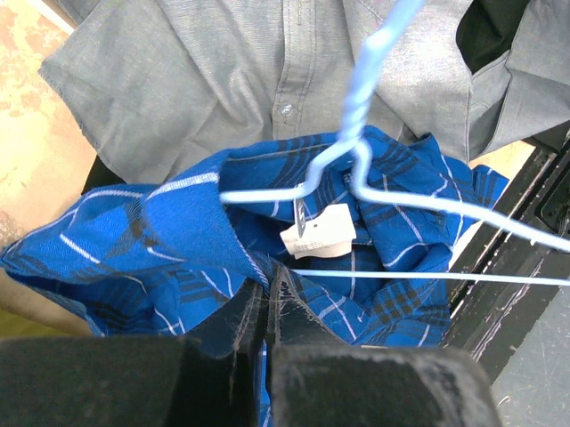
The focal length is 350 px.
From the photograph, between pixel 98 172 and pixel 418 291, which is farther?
pixel 98 172

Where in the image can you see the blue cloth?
(134,231)

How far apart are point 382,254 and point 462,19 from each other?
214mm

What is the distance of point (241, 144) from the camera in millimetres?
328

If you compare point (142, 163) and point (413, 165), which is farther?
point (142, 163)

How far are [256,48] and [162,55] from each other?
0.079 metres

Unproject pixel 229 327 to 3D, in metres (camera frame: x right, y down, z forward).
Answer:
(-0.014, 0.027, 0.083)

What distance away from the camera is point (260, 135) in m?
0.324

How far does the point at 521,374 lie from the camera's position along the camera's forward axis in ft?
1.548

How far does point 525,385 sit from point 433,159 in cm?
36.7

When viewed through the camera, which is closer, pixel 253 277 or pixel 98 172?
pixel 253 277

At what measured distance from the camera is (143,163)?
0.320 metres

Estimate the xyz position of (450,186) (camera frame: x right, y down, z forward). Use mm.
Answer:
(141, -27, 303)

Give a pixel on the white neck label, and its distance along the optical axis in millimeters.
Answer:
(319, 234), 235 millimeters

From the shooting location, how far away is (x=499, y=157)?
0.441 m

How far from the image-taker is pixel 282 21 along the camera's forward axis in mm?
296

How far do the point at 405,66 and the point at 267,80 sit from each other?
122 mm

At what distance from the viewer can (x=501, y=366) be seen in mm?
464

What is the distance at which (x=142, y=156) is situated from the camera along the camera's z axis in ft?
1.043
